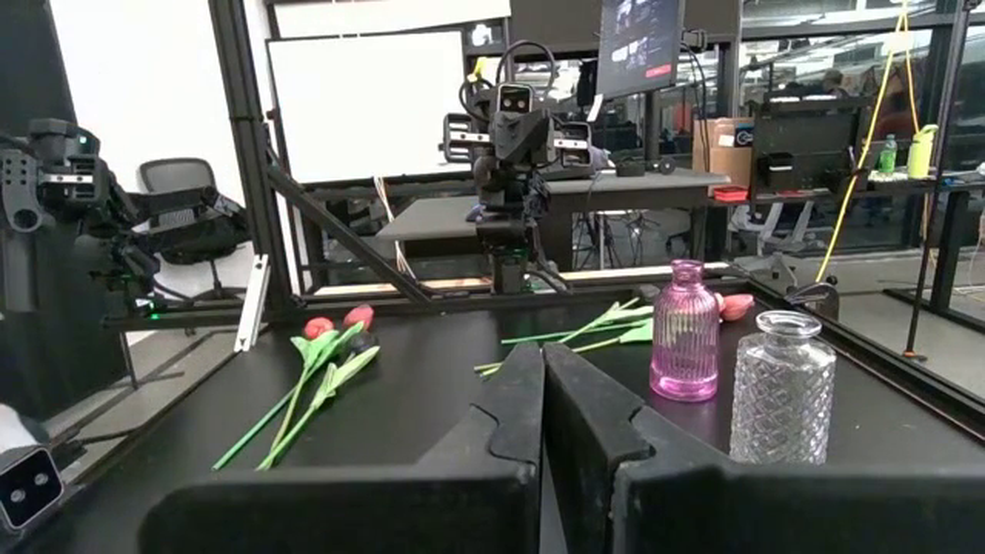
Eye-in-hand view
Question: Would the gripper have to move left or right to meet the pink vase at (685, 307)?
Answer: right

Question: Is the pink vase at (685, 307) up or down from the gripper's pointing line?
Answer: down

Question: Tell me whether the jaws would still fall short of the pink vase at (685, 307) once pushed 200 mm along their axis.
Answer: yes

